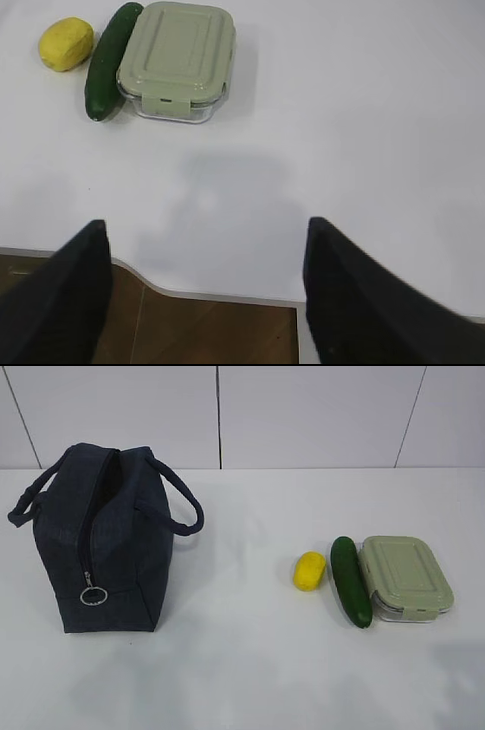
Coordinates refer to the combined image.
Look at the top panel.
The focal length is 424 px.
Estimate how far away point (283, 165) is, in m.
0.414
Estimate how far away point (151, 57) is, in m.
0.404
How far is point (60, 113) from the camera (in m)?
0.443
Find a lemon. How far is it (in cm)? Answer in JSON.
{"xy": [66, 43], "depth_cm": 45.3}
